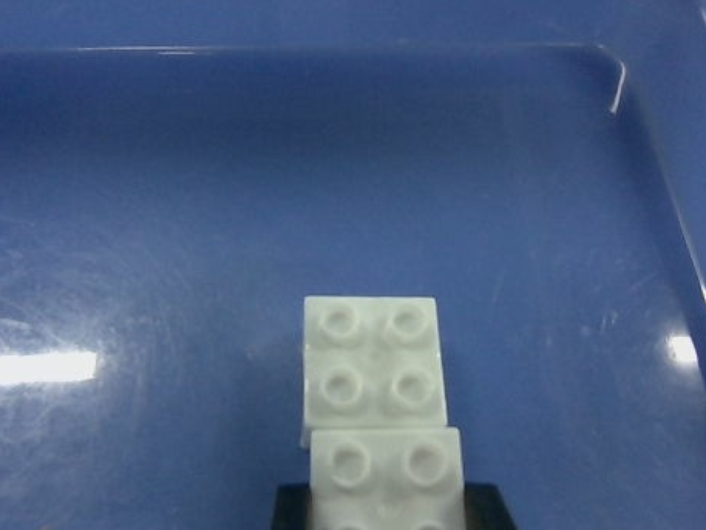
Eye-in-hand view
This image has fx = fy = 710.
Judging from the image, how far is the spot at pixel column 516, row 501 from the spot at pixel column 560, row 275?
A: 0.116 m
B: 0.210 m
C: 0.064 m
C
Not the pixel distance, the real one: how far is the spot at pixel column 161, row 495 from the spot at pixel column 190, row 504?
0.007 m.
Quick check: how far is the spot at pixel column 153, row 309 from the spot at pixel column 692, row 214?
A: 0.039 m
B: 0.078 m
C: 0.156 m
D: 0.019 m
C
How far does the camera sit from the spot at pixel column 153, row 309?
A: 0.188 m
B: 0.129 m
A
The spot at pixel column 692, row 214 vs the spot at pixel column 190, row 504: is the first one farther from the camera?
A: No
B: Yes
B
